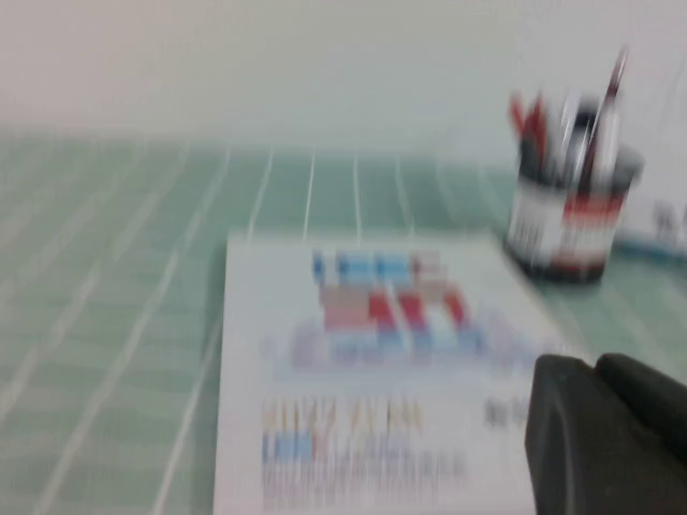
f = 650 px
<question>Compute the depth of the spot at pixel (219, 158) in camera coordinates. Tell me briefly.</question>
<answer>The spot at pixel (219, 158) appears at a camera distance of 73.7 cm.</answer>
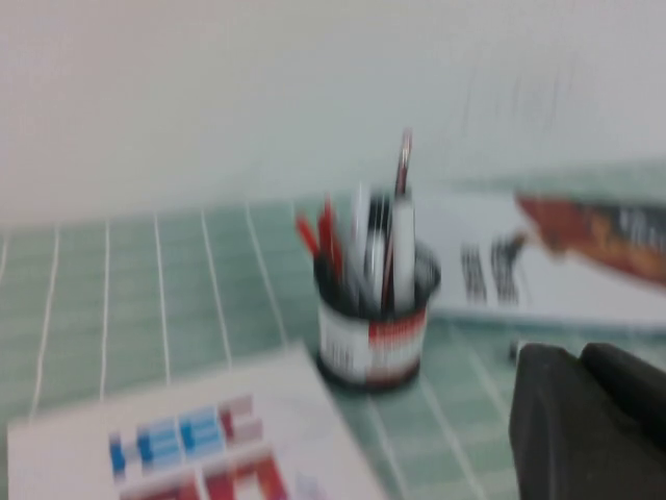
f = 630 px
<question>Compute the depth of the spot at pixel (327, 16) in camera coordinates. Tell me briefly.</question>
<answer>The spot at pixel (327, 16) appears at a camera distance of 60.2 cm.</answer>
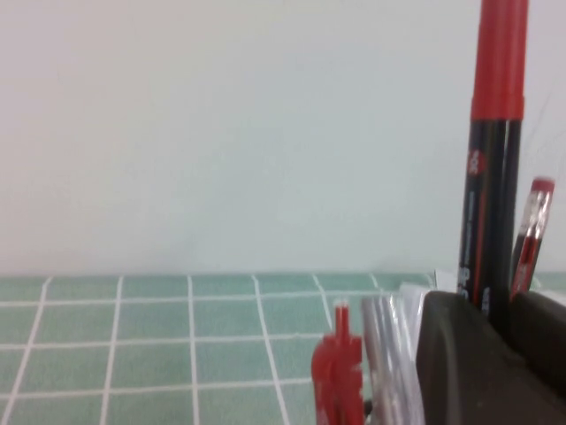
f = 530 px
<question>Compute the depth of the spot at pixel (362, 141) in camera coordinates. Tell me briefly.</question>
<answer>The spot at pixel (362, 141) appears at a camera distance of 39.7 cm.</answer>
